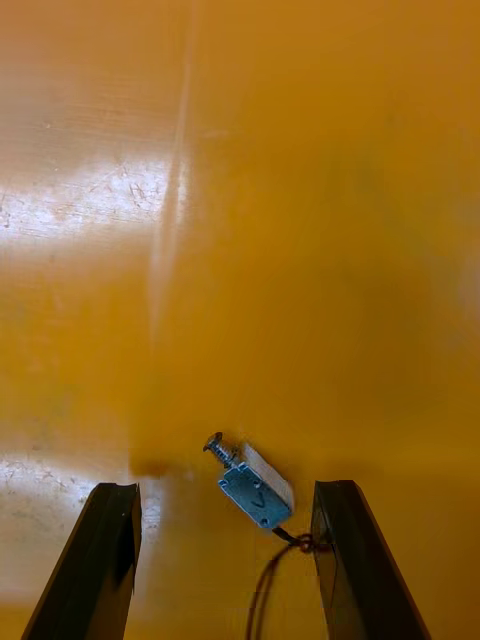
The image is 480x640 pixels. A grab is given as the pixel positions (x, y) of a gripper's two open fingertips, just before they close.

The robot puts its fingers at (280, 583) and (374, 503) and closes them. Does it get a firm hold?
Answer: No

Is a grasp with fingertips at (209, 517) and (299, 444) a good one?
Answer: Yes

